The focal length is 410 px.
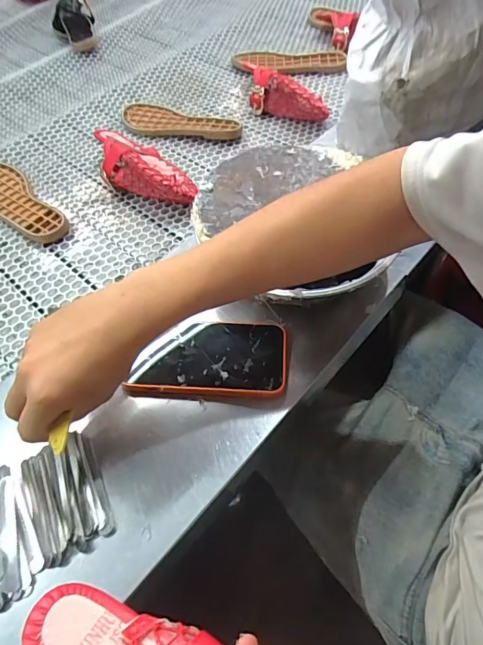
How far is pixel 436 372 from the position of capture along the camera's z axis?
54.5cm

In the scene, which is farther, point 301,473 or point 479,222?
point 301,473

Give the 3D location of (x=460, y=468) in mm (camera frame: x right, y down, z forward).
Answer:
(239, 158, 443)

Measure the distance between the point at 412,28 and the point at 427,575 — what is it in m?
0.597

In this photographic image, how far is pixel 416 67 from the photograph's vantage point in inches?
18.74

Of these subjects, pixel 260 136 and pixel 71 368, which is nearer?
pixel 71 368

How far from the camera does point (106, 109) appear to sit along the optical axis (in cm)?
73.7

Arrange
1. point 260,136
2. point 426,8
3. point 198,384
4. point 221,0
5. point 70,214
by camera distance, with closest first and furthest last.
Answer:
point 198,384, point 426,8, point 70,214, point 260,136, point 221,0

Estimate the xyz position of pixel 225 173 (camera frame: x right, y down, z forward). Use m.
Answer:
(-0.019, -0.176, 0.481)

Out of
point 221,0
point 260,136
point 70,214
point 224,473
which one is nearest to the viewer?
point 224,473

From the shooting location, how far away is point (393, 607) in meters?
0.416

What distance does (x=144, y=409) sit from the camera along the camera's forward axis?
0.388 m

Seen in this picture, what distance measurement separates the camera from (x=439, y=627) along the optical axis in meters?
0.383

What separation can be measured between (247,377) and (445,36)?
445 mm

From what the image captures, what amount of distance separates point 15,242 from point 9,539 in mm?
387

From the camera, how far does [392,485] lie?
45.6 cm

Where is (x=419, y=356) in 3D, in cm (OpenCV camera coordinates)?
(24.7, 4.7, 56.6)

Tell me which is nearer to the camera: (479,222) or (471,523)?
(479,222)

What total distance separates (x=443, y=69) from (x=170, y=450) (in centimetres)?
50.6

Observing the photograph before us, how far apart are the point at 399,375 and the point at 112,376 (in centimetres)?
39.8

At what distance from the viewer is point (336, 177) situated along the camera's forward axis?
0.993ft

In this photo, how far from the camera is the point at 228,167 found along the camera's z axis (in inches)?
19.20

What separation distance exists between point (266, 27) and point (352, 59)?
0.542 meters
